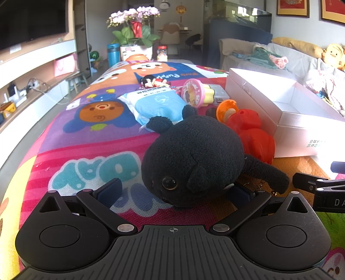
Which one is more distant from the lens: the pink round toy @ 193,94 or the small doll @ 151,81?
The small doll lies farther out.
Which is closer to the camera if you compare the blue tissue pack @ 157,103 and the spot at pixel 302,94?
Closer: the blue tissue pack @ 157,103
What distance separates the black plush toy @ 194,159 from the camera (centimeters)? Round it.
It's 10 cm away.
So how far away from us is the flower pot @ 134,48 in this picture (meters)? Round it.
The depth is 1.01 m.
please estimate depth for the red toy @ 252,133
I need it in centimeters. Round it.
15 cm or so.
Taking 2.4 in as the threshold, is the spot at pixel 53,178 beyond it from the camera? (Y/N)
Y
